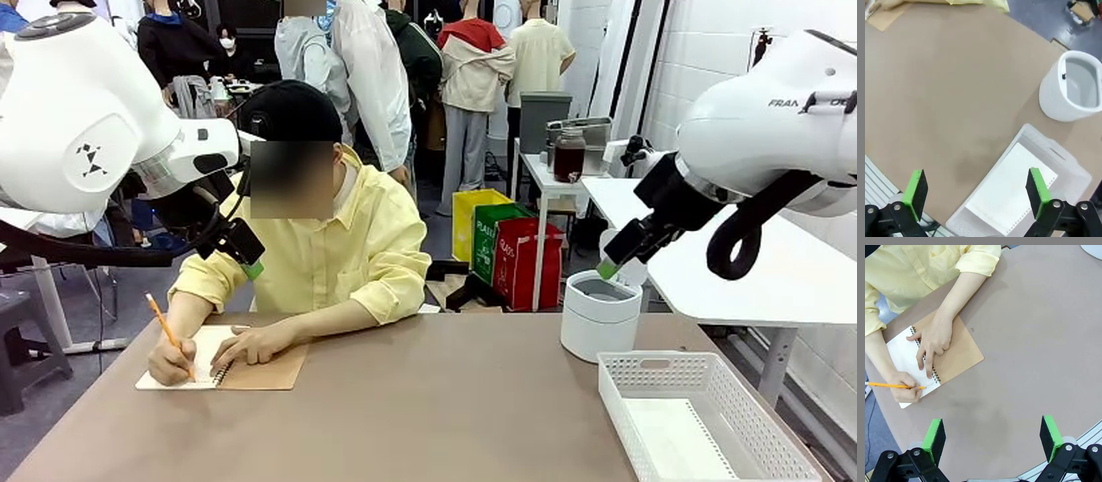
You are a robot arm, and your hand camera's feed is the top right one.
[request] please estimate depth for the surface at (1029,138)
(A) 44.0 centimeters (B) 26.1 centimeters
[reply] A
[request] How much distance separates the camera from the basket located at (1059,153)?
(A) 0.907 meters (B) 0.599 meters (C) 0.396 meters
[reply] C
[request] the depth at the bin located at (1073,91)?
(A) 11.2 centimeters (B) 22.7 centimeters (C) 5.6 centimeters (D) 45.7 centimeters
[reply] D
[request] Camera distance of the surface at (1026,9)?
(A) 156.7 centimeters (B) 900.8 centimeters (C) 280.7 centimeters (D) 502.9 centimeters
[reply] A
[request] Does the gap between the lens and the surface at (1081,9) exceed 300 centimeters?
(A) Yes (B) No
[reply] B
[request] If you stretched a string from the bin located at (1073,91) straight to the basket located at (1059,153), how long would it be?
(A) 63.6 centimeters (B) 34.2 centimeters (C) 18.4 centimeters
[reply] C
